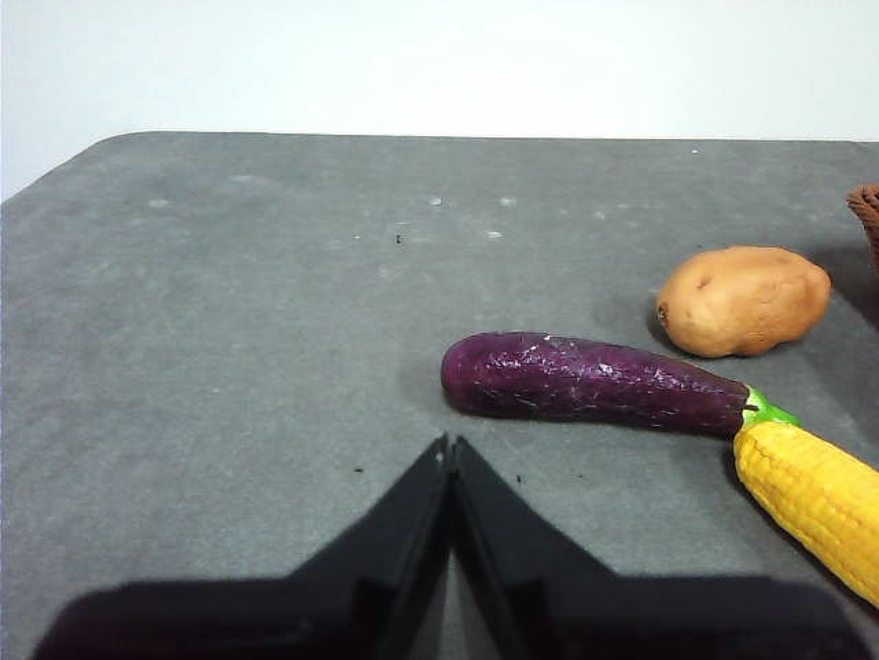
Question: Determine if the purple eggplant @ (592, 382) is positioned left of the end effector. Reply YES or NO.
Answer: NO

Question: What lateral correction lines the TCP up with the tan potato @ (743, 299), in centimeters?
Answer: right: 16 centimeters

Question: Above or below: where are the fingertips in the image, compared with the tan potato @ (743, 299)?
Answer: below

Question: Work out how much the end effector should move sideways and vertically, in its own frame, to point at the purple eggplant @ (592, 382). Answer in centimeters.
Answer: right: 7 centimeters, then down: 5 centimeters

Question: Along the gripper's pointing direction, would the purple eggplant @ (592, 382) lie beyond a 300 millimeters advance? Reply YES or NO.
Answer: NO

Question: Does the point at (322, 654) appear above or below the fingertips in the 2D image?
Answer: below

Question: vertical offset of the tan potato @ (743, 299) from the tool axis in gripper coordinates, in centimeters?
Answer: down: 3 centimeters

